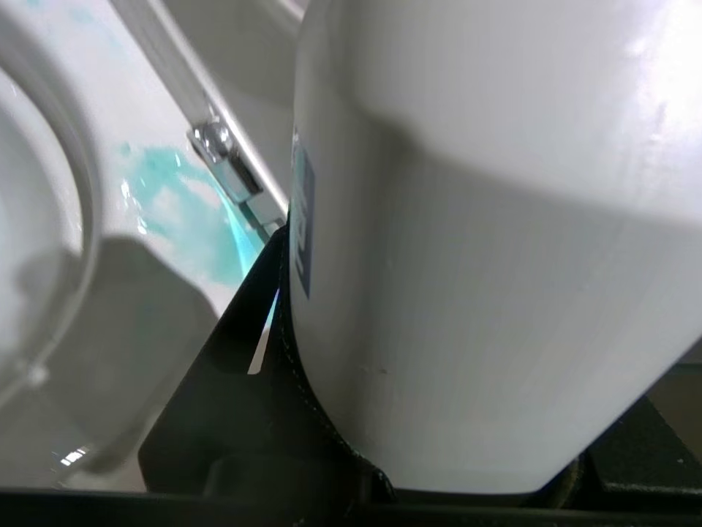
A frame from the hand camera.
**Tell me the distance from the viewpoint to the spot at (0,192).**
0.335 meters

**From where this photo was taken, how far away is the spot at (72,236)?**
0.323 meters

**Estimate the distance between the camera and the spot at (109,153).**
0.294 meters

**Estimate the camera's range to the spot at (29,282).**
0.332 meters

